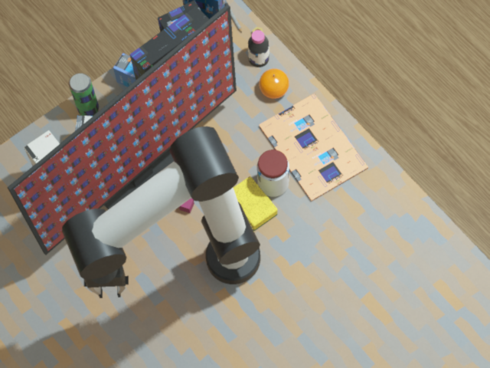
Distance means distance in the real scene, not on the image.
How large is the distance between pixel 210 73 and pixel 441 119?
1.195m

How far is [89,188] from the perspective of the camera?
7.980 feet

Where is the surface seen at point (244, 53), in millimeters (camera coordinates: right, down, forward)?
(-1, -326, 2793)

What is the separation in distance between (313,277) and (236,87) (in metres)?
0.524

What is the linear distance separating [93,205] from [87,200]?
4.0 centimetres

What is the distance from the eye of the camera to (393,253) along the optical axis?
2567mm

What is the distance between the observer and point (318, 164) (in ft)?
8.704

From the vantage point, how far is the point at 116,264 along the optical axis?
217.0cm

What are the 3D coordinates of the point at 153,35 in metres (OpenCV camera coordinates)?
(-0.296, -0.479, 3.614)

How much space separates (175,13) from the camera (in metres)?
2.644

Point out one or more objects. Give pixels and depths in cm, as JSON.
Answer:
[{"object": "can", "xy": [83, 94], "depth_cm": 262.5}, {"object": "jar", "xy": [272, 172], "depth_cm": 253.0}]

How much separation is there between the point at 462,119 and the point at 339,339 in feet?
3.949

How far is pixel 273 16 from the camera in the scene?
3630 millimetres

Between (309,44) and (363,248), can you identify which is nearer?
(363,248)

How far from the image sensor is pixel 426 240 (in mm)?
2578

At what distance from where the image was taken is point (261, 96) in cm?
274.3

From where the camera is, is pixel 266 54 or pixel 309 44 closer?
pixel 266 54

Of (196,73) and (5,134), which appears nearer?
(196,73)
